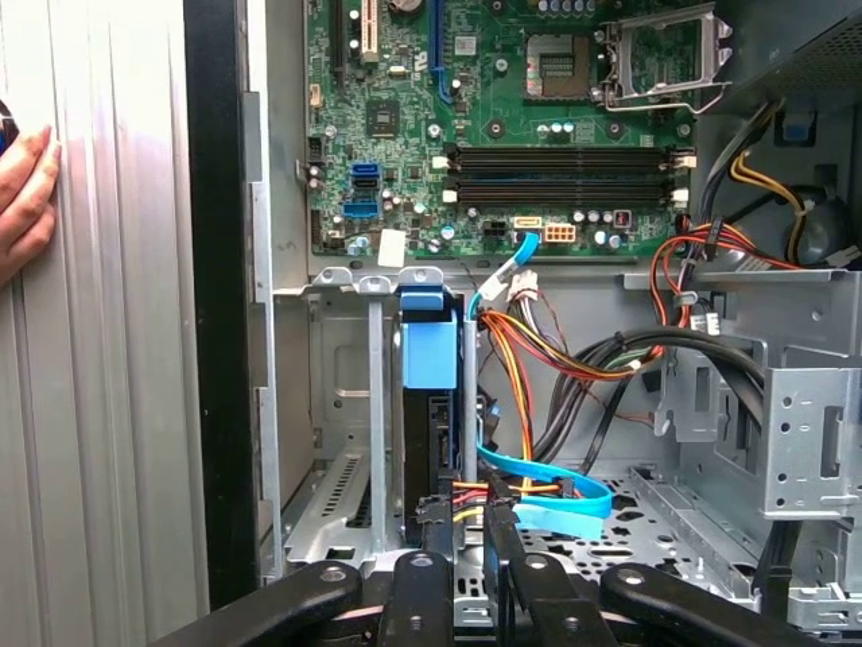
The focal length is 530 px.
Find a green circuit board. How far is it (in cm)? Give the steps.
Position in the image: (384, 115)
Edges: (310, 129), (691, 129)
Apparent size = 691 - 310 = 381 px
True size ~ 24.4 cm
Depth = focal length * true size / apparent size = 530 * 24.4 / 381 = 33.9 cm
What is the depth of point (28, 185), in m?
0.34
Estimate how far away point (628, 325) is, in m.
0.36
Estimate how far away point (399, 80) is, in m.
0.34
